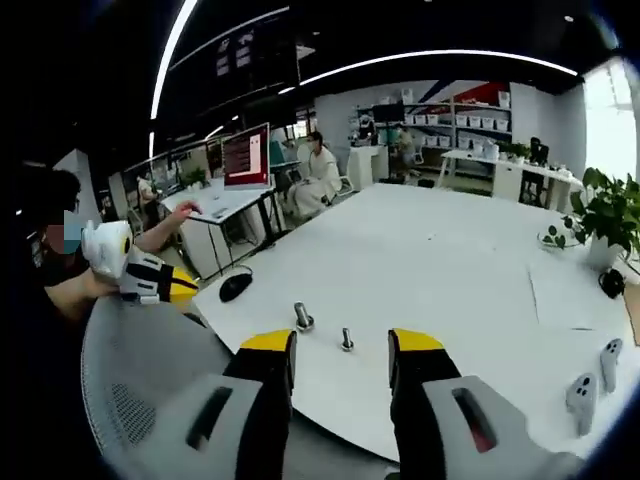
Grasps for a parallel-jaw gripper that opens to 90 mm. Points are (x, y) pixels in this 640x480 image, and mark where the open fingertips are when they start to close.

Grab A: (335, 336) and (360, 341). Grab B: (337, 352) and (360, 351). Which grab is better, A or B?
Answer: A

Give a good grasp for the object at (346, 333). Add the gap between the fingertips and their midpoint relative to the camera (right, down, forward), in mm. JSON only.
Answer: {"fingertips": [[337, 339], [357, 343]], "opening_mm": 37, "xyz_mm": [24, 186, 351]}

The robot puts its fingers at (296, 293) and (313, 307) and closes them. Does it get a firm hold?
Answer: No

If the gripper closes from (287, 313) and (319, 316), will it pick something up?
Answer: Yes

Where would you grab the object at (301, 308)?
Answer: [[291, 318], [313, 312]]

